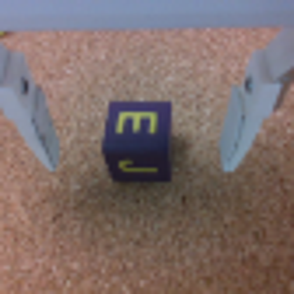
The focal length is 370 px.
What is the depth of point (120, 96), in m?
0.253
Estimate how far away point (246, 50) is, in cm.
26.8
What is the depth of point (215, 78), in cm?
25.5
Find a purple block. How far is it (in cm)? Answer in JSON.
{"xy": [138, 145], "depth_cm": 18.3}
